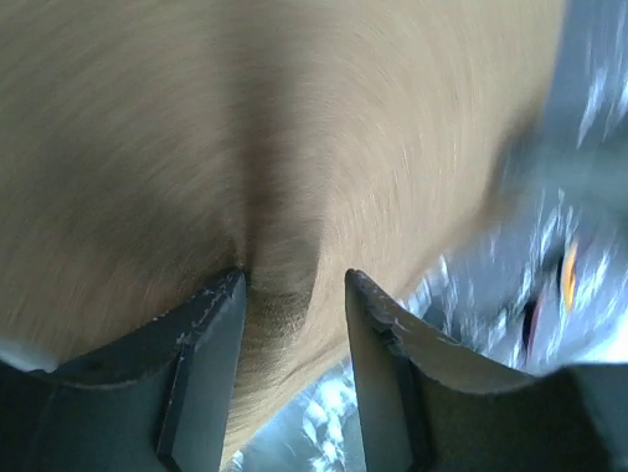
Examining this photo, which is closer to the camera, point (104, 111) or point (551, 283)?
point (104, 111)

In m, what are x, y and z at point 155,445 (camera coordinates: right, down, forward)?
(-0.021, 0.028, 0.064)

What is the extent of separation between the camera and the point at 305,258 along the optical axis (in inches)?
6.41

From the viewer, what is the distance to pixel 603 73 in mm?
262

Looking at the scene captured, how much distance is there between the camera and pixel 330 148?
0.146m

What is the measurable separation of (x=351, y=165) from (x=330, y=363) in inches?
3.82

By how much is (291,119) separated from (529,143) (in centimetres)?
15.3

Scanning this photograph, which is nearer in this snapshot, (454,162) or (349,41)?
(349,41)

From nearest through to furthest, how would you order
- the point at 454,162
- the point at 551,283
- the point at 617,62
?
1. the point at 454,162
2. the point at 617,62
3. the point at 551,283

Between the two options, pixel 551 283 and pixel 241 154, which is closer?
pixel 241 154

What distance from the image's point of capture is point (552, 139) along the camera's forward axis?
0.244m

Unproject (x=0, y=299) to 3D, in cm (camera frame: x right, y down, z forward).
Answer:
(-6.9, 1.4, 10.3)

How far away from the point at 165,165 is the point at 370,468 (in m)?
0.079

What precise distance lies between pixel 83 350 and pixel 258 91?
0.080 meters

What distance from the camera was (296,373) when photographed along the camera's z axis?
19.6 centimetres

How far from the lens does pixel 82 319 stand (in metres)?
0.119

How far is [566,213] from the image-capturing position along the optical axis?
1.086 ft

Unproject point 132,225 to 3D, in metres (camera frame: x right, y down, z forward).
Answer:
(-0.044, -0.003, 0.115)

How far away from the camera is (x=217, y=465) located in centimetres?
11.7

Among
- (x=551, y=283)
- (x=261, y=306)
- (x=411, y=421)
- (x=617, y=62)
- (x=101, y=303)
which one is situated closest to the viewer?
(x=411, y=421)

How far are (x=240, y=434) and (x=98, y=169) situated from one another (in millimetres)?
127

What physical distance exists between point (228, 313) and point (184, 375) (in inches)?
1.75

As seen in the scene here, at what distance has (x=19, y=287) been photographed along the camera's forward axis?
10.5cm
